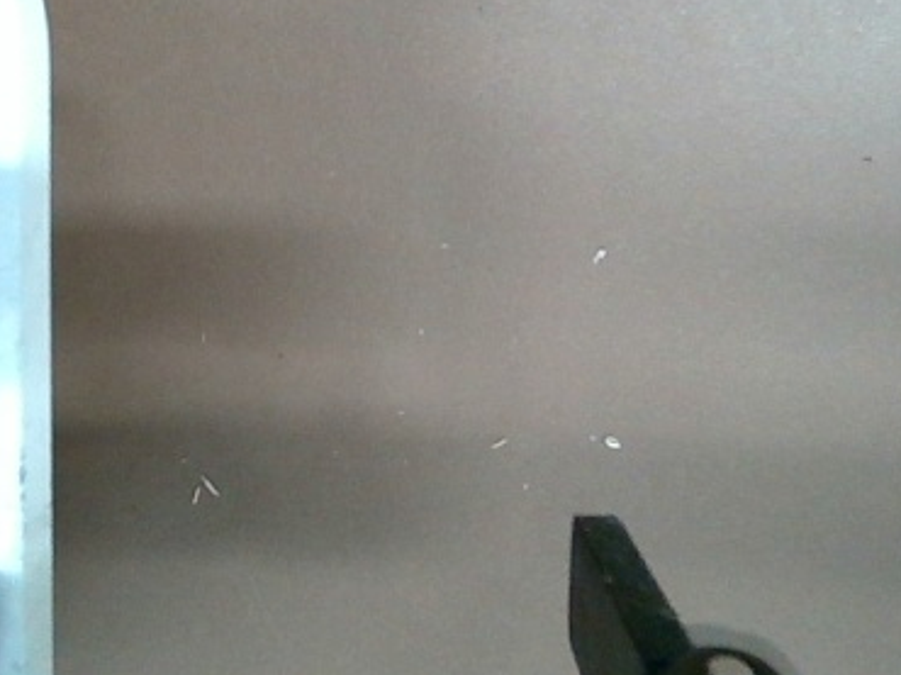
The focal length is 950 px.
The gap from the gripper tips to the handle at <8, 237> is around 80 mm.
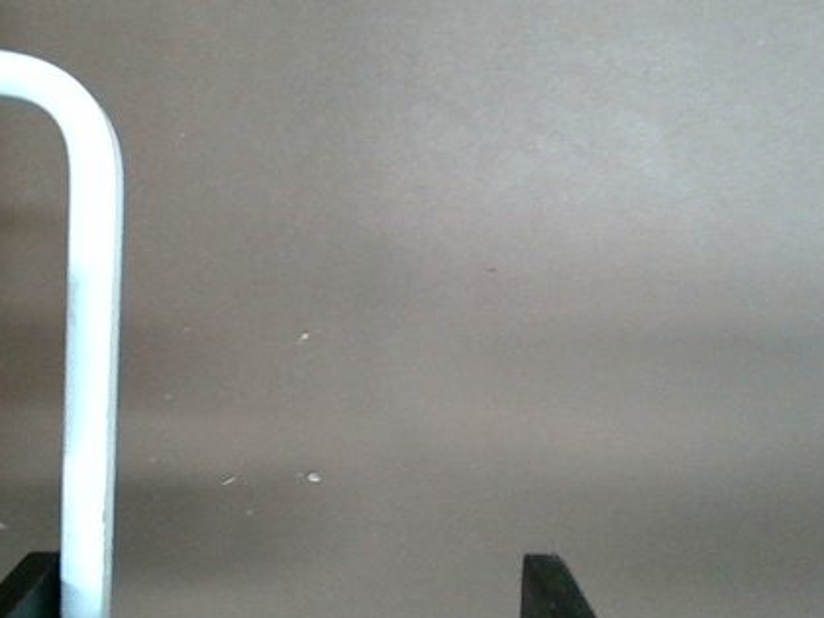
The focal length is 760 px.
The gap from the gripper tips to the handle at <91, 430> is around 64 mm.
